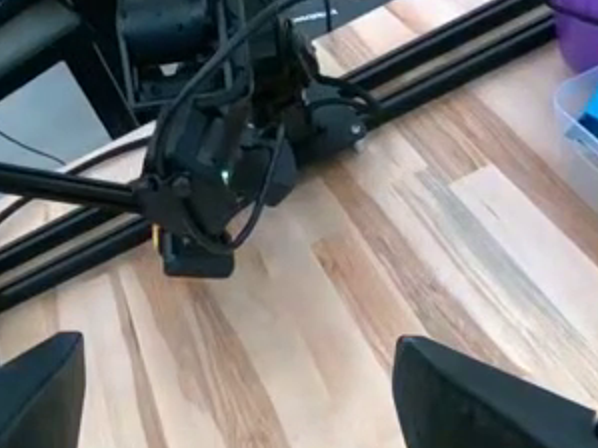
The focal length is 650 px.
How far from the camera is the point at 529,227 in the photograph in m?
0.565

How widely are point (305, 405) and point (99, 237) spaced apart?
0.945 ft

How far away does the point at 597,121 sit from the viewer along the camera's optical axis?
51.5 cm

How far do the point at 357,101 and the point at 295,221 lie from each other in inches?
5.73

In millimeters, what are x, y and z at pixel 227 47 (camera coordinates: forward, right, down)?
(407, -46, -110)

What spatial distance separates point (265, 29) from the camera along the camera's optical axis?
1.781ft

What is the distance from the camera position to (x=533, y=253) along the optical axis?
0.547 metres

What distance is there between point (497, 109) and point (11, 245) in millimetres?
513

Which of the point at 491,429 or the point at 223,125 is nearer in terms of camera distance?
the point at 491,429

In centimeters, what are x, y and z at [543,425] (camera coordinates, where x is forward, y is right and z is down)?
(7.7, 2.7, 2.2)

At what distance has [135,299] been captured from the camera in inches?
24.03

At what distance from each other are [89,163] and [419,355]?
713mm

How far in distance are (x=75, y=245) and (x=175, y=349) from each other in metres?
0.187

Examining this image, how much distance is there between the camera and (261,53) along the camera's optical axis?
553mm

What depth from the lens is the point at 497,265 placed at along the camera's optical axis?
54.8cm

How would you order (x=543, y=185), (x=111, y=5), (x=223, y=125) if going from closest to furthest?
(x=223, y=125), (x=543, y=185), (x=111, y=5)

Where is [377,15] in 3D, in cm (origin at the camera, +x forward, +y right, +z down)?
(80.3, 8.7, -24.6)

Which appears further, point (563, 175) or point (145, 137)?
point (145, 137)

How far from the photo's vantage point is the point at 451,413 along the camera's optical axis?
0.091 metres

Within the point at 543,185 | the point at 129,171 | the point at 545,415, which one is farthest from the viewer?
the point at 129,171

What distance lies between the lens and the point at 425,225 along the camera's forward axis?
0.591m

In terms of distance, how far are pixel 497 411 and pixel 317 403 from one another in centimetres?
43.7

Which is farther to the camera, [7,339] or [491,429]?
[7,339]
